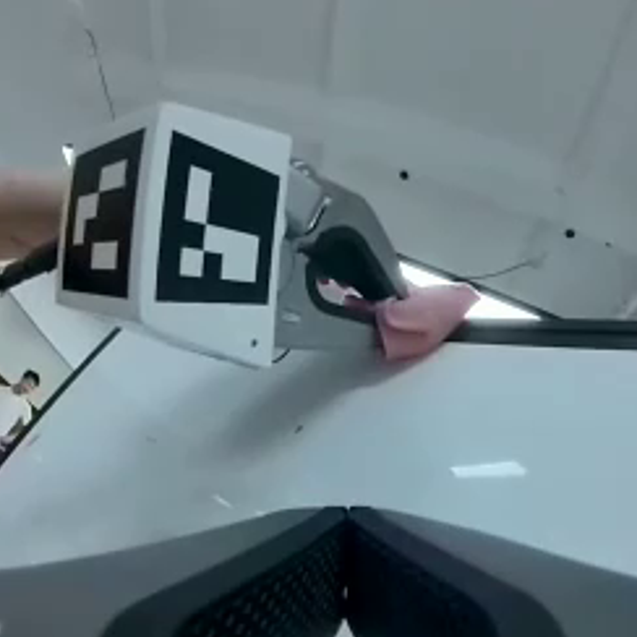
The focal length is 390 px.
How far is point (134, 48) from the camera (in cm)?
252.2
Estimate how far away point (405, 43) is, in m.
1.877
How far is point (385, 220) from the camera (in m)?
2.739
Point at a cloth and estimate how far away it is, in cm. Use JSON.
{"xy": [424, 317], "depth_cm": 23.9}
